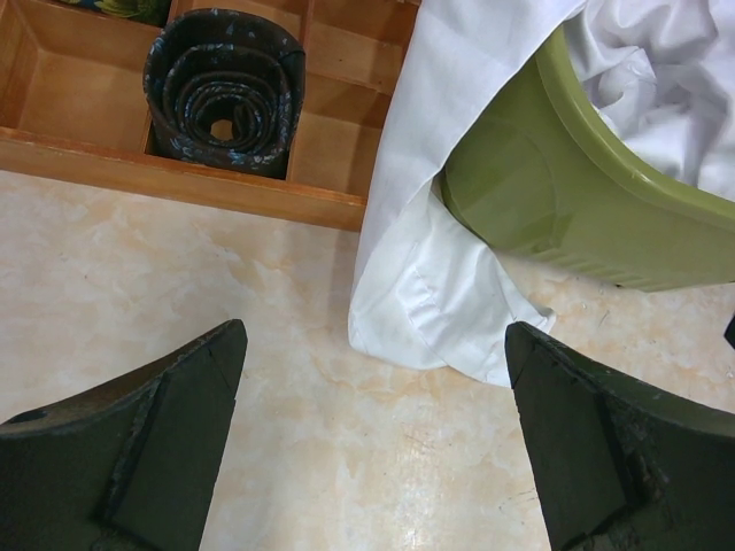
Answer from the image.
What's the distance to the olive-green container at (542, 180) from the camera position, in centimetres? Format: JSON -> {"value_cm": 24.0}
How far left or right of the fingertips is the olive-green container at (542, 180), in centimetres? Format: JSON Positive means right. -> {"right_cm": 8.9}
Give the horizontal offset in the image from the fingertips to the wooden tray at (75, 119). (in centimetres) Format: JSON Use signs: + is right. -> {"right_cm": -19.6}
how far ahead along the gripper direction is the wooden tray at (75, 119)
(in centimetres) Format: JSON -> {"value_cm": 18.0}
